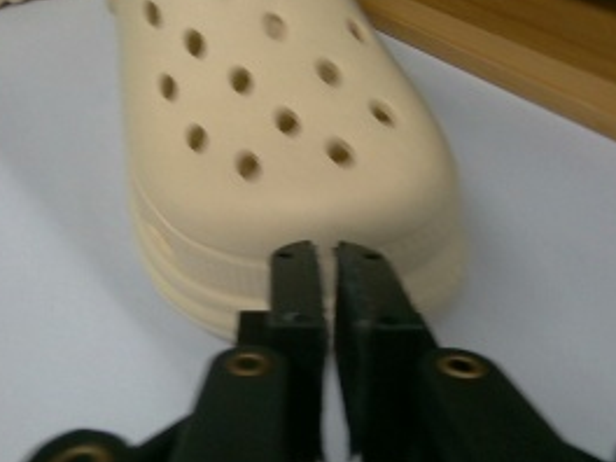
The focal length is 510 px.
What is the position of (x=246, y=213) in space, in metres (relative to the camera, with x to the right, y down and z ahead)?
(-0.015, -0.004, 0.123)

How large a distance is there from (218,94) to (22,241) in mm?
115

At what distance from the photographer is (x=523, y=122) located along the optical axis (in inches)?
8.96

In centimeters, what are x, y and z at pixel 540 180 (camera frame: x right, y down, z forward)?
(9.2, -2.0, 20.8)

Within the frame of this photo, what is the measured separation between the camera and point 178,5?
16.1 centimetres

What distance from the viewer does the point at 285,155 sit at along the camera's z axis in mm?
131

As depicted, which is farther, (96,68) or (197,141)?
(96,68)

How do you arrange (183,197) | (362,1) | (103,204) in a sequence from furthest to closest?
1. (362,1)
2. (103,204)
3. (183,197)

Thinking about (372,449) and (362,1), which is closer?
(372,449)

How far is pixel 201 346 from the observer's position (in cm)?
17.1

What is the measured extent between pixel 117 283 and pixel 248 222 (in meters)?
0.09

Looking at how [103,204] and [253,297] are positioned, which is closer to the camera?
[253,297]

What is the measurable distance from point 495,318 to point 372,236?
2.98 inches

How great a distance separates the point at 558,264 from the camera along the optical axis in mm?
186

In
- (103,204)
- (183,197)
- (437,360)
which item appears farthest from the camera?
(103,204)

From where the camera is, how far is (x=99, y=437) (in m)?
0.06

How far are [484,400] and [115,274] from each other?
158 mm

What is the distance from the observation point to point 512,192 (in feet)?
0.68

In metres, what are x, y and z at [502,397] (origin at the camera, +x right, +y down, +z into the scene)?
(0.024, 0.021, 0.064)

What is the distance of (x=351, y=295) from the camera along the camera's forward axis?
0.09 m

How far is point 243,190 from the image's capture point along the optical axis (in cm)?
12.6

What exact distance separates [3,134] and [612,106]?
0.903ft

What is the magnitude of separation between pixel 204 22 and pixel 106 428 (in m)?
0.13
